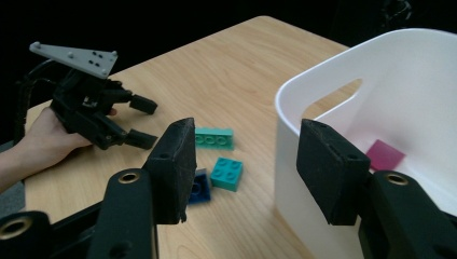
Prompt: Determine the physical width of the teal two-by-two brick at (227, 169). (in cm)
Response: 3.5 centimetres

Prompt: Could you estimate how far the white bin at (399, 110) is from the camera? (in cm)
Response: 25.3 centimetres

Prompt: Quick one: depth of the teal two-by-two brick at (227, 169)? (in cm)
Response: 28.0 centimetres

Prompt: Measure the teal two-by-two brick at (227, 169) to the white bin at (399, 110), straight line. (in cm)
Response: 20.1 centimetres

